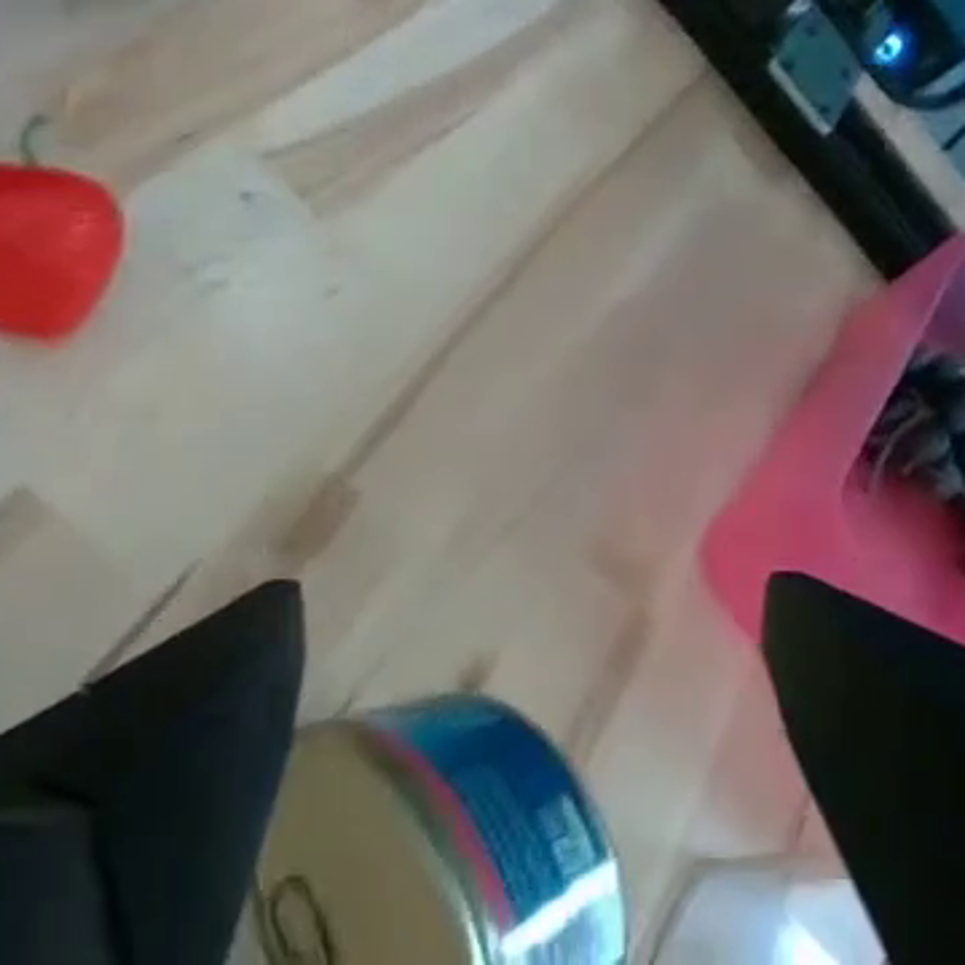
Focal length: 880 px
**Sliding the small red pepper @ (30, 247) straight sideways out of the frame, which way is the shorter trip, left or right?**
left

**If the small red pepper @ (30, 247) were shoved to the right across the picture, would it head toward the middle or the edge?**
the middle

